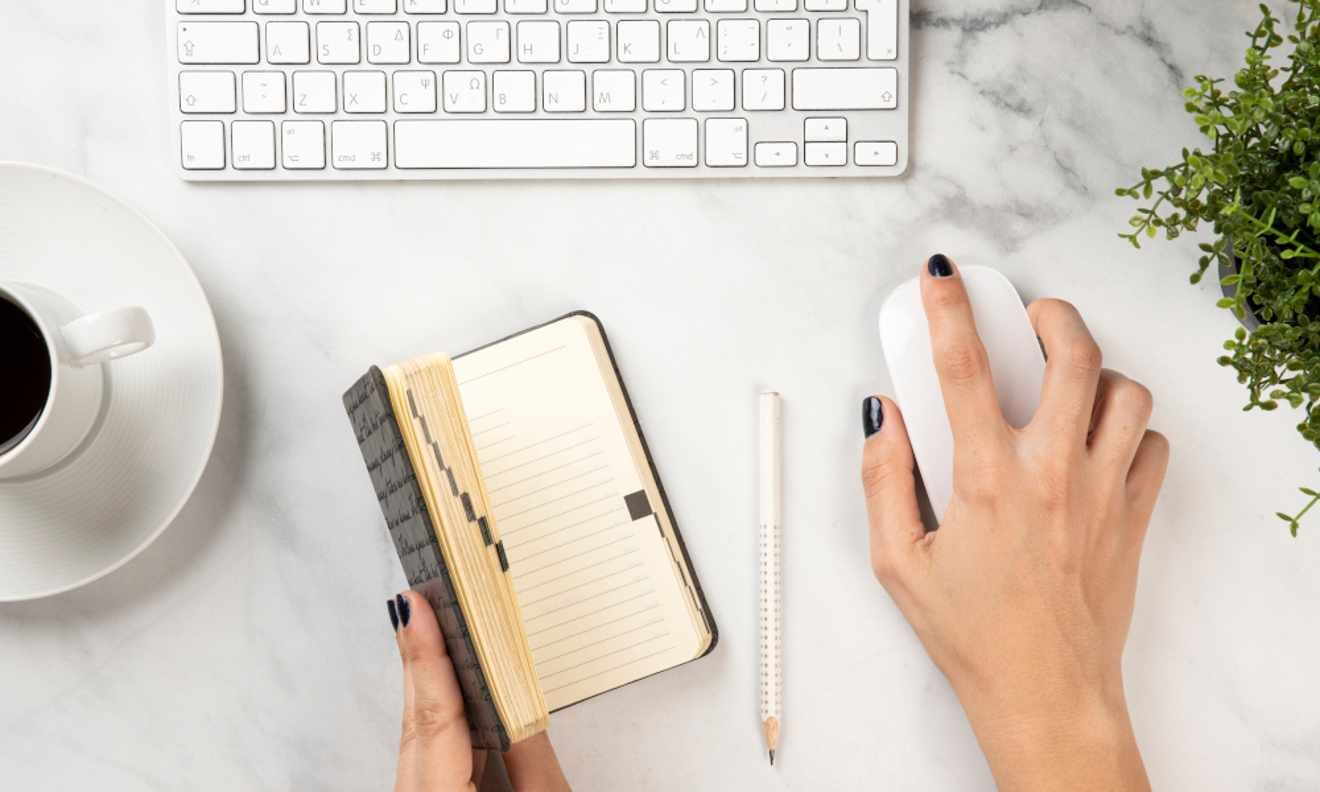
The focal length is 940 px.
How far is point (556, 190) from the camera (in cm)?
37.4
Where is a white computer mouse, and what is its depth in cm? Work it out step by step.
Pixel: (925, 383)
Endpoints: (936, 518), (989, 269)
Apparent size = sqrt((989 - 936)^2 + (518 - 269)^2) = 255 px
Physical size: about 9.8 cm
Depth = focal length * physical size / apparent size = 940 * 9.8 / 255 = 36.1 cm
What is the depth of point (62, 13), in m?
0.370
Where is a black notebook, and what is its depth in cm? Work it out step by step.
Pixel: (529, 523)
Endpoints: (458, 357), (605, 689)
Apparent size = sqrt((605 - 458)^2 + (689 - 357)^2) = 363 px
Physical size: about 14.1 cm
Depth = focal length * physical size / apparent size = 940 * 14.1 / 363 = 36.5 cm
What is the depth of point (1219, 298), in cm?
37.4
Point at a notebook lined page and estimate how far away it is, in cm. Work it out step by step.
Pixel: (573, 515)
Endpoints: (518, 338), (623, 684)
Apparent size = sqrt((623 - 518)^2 + (684 - 338)^2) = 362 px
Physical size: about 14.1 cm
Depth = focal length * physical size / apparent size = 940 * 14.1 / 362 = 36.6 cm
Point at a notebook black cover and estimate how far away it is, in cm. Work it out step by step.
Pixel: (420, 545)
Endpoints: (359, 379), (496, 749)
Apparent size = sqrt((496 - 359)^2 + (749 - 379)^2) = 395 px
Physical size: about 12.6 cm
Depth = focal length * physical size / apparent size = 940 * 12.6 / 395 = 30.0 cm
